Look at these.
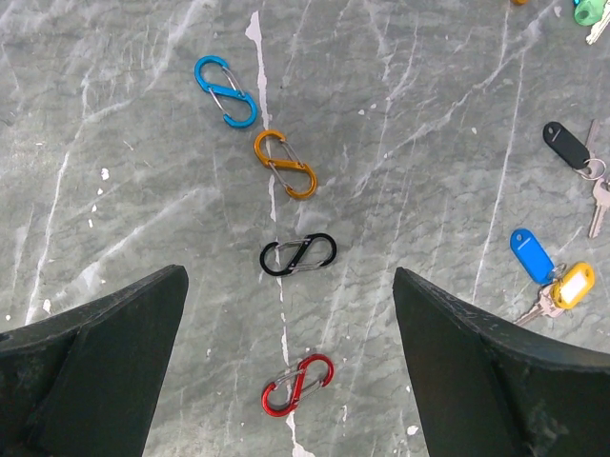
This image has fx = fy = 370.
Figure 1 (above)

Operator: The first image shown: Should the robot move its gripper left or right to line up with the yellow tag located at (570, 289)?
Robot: right
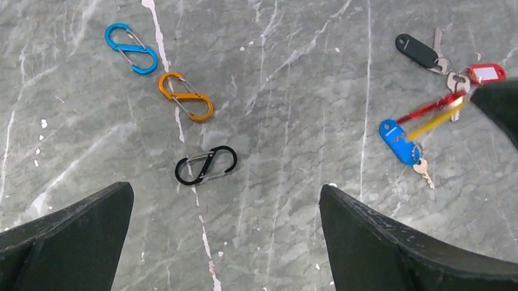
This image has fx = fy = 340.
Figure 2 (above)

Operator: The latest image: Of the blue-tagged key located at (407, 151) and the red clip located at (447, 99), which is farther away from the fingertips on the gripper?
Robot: the red clip
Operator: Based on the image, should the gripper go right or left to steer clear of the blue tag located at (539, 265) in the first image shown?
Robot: left
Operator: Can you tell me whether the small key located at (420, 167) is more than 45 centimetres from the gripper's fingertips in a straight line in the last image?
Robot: no
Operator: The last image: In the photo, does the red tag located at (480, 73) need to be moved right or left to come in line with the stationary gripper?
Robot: left
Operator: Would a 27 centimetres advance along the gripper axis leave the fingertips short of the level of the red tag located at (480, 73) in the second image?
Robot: no
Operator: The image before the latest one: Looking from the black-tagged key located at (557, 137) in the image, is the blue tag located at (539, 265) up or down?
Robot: down
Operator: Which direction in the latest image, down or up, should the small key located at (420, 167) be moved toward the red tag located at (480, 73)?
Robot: up
